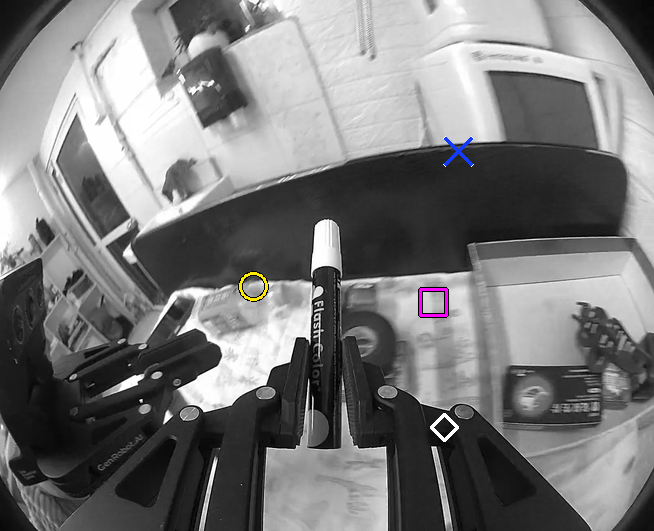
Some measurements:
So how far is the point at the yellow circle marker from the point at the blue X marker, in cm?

30.5

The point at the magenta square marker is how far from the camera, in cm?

28.1

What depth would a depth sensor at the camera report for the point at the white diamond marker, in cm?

6.2

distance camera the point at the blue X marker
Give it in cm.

18.4

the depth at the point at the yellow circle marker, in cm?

34.9

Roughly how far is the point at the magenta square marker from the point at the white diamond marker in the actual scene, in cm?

23.8

